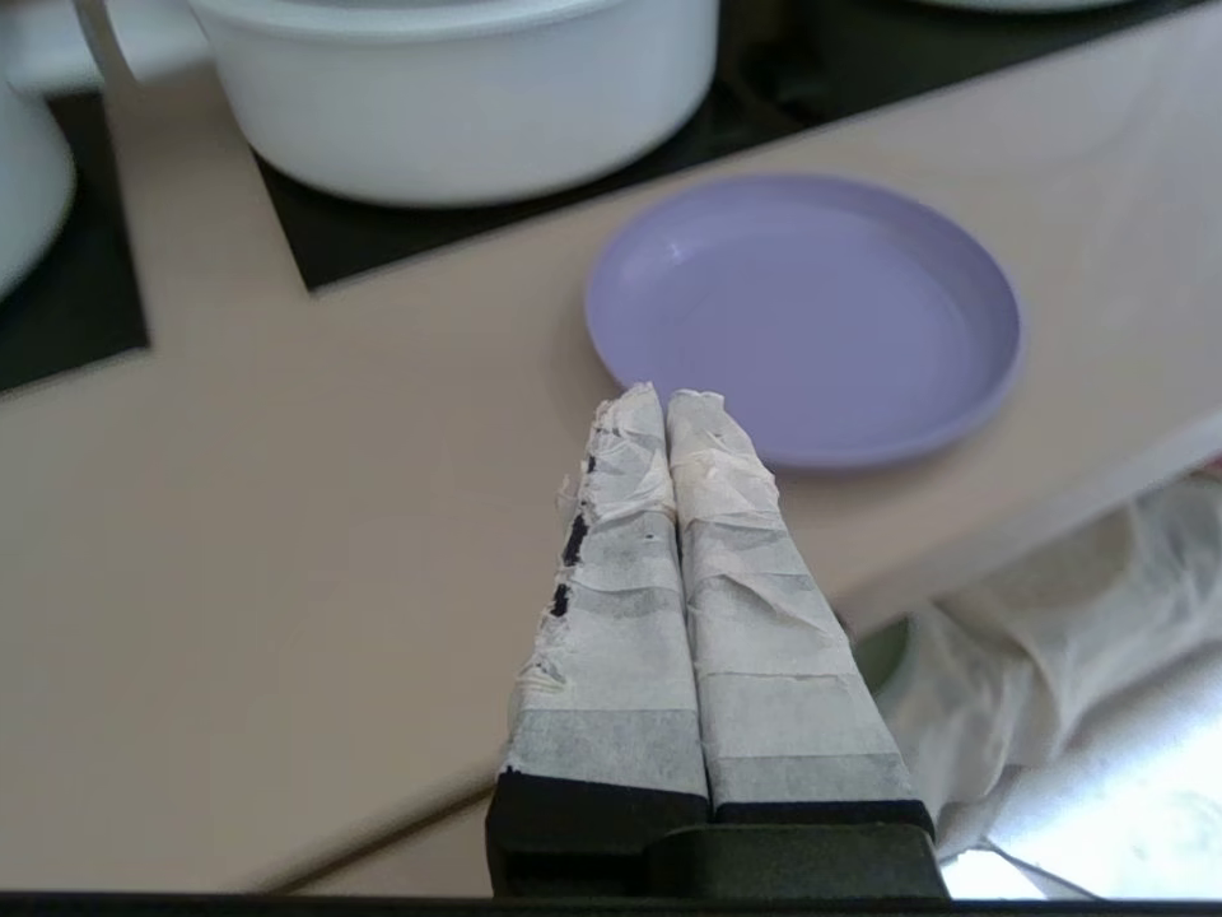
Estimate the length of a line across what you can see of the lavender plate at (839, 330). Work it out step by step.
Physical span ≈ 20.2 cm
Opposite edges: (635, 219), (993, 414)
Apparent span = √((993 - 635)² + (414 - 219)²) = 408 px
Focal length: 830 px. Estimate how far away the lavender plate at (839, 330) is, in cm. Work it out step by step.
Depth = focal length × physical span / apparent span = 830 × 20.2 / 408 = 41.1 cm
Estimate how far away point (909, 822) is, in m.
0.072
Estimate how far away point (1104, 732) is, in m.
1.118
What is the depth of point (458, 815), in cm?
29.1
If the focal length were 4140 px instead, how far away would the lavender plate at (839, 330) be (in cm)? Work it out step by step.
Depth = focal length × physical span / apparent span = 4140 × 20.2 / 408 = 205.0 cm
